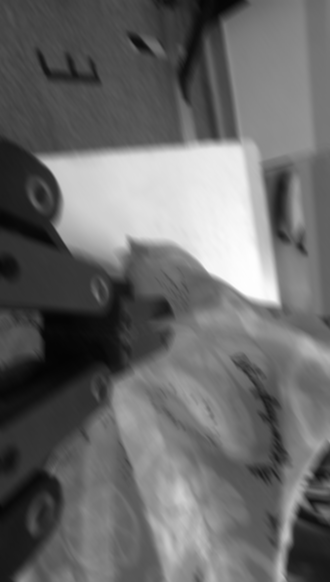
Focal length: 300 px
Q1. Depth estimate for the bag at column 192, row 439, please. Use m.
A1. roughly 0.156 m

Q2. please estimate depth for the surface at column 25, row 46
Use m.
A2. roughly 0.796 m

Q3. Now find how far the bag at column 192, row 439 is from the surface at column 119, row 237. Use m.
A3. roughly 0.198 m

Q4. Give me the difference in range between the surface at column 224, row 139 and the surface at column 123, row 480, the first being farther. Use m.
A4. roughly 1.319 m

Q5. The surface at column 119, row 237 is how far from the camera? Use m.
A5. roughly 0.293 m

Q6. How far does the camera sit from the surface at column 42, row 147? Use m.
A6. roughly 0.841 m

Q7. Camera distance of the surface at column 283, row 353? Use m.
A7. roughly 0.102 m

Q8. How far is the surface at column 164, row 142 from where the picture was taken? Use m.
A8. roughly 1.182 m

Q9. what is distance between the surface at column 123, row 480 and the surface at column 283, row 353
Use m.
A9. roughly 0.111 m

